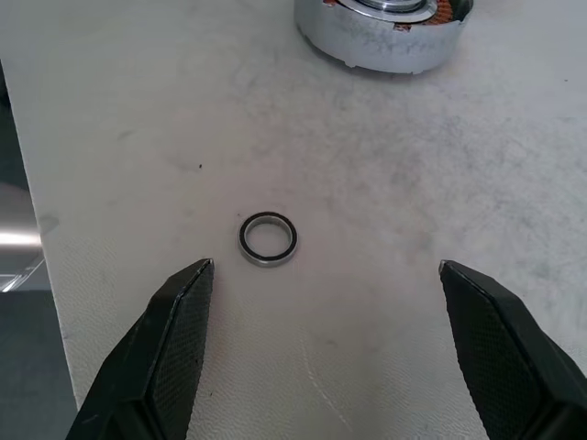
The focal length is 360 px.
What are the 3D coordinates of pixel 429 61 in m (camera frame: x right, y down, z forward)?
(0.072, -0.081, 0.185)

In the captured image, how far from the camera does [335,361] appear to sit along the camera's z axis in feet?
0.34

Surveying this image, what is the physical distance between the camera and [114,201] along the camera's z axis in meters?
0.12

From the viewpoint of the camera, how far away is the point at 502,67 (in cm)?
20.7

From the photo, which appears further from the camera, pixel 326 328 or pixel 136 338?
pixel 326 328

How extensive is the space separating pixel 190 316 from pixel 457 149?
13.8 centimetres

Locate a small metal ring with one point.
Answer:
[268, 238]

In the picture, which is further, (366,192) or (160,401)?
(366,192)

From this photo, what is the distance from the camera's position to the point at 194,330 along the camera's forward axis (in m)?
0.09

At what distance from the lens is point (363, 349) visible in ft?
0.35

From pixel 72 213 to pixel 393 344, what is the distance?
0.365ft

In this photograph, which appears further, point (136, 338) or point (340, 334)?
point (340, 334)

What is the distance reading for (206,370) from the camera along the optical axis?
99mm

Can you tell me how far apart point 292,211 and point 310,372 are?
55mm

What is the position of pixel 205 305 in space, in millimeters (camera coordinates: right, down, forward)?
(-22, 23, 97)

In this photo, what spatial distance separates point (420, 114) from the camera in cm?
17.3

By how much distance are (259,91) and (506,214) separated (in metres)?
0.12

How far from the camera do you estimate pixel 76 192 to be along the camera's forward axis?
0.12 metres
